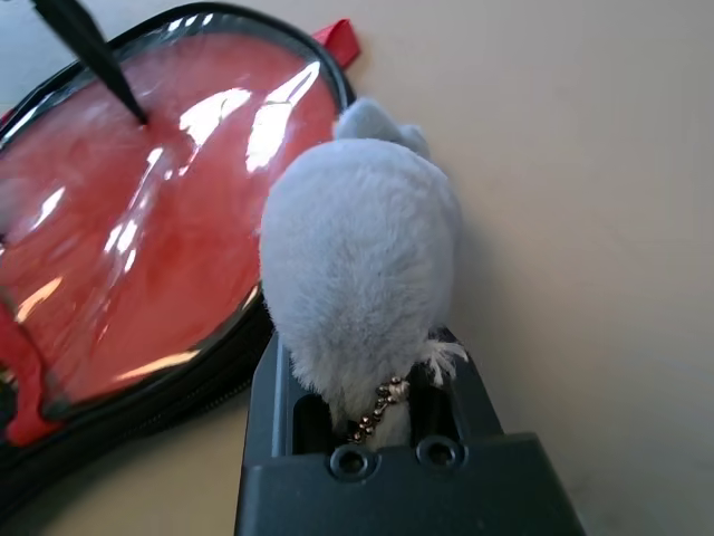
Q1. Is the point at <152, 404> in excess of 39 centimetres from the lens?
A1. no

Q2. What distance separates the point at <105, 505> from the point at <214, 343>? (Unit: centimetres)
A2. 7.5 centimetres

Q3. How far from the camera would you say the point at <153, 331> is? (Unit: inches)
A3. 6.9 inches

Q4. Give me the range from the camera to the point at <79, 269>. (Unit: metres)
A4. 0.197 metres

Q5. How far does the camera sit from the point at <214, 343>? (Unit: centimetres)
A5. 16.6 centimetres

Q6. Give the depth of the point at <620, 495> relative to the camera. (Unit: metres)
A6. 0.132 metres

